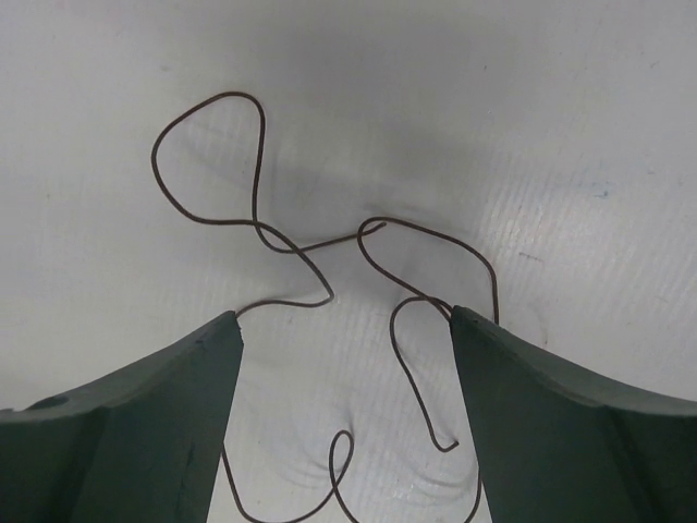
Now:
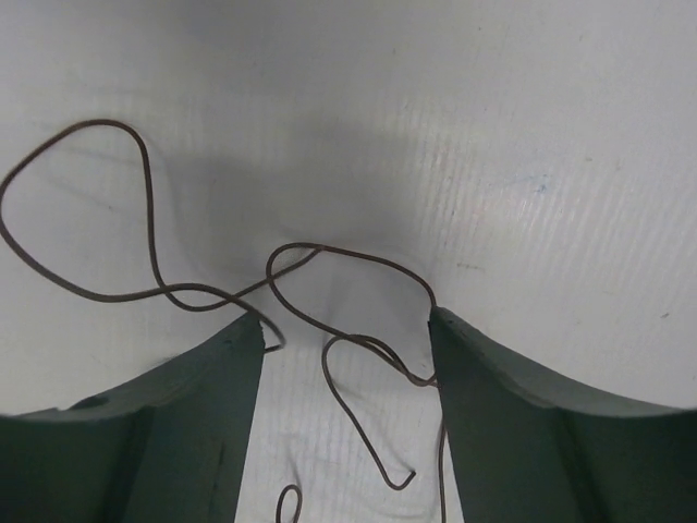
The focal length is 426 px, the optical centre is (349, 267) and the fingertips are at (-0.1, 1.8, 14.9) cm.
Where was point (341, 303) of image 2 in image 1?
[415, 271]
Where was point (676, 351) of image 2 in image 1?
out of view
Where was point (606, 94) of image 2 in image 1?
[672, 116]
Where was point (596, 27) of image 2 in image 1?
[667, 57]
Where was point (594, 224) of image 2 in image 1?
[652, 232]
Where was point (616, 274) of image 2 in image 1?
[672, 281]
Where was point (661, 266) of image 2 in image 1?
out of view
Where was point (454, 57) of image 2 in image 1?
[534, 76]
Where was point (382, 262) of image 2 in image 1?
[455, 241]
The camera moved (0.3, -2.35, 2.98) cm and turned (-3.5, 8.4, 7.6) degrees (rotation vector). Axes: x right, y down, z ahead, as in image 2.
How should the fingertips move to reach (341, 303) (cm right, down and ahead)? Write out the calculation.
Match in image 1: (415, 271)
Lens distortion: small
With the camera's turn undone = (415, 271) rotated by (3.5, -8.4, -7.6) degrees = (350, 241)
Disparity in y = 241 - 303 = -62 px
Pixels from centre = 241 - 267 = -26 px
Depth = (focal length * move down - pixels from centre * move ahead) / disparity = (426 * (-2.35) - (-26) * 2.98) / (-62) = (-1001.1 - (-77.48)) / (-62) = -923.62 / (-62) = 14.9 cm
Right of the camera = (x - centre x) * depth / focal length = (341 - 349) * 14.9 / 426 = -0.3 cm
Down from the camera = (y - centre y) * depth / focal length = (303 - 267) * 14.9 / 426 = 1.3 cm
From the fingertips = (right, down, depth) - fingertips = (-0.3, 1.3, 14.9) - (-0.1, 1.8, 14.9) = (-0.2, -0.5, 0.0) cm
Between the fingers? yes
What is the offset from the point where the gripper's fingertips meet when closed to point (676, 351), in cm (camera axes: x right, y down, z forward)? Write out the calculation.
Match in image 1: out of view, so can't triangulate
Depth ~ 17.5 cm
Right of the camera ~ 13.6 cm
Down from the camera ~ 3.5 cm
From the fingertips = (right, down, depth) - fingertips = (13.6, 3.5, 17.5) - (-0.1, 1.8, 14.9) = (13.7, 1.7, 2.6) cm
Between the fingers? no
